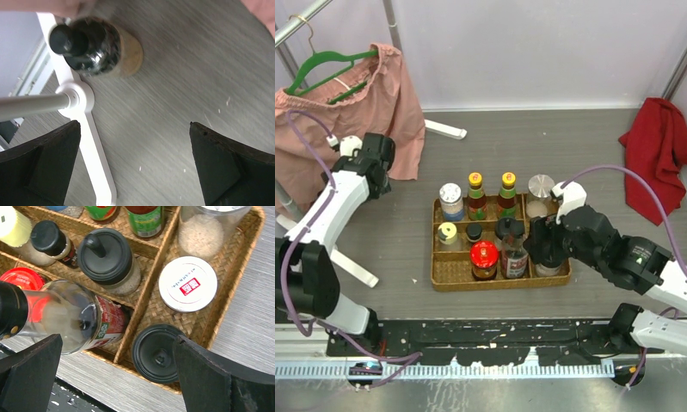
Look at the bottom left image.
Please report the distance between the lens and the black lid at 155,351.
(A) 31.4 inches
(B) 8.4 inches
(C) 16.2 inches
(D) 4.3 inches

B

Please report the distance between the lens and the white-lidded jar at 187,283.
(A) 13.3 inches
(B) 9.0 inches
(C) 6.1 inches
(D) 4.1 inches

B

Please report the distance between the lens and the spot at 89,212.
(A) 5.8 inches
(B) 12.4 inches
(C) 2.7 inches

B

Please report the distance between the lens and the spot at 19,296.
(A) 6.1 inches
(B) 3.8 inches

B

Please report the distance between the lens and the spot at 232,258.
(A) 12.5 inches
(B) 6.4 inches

A

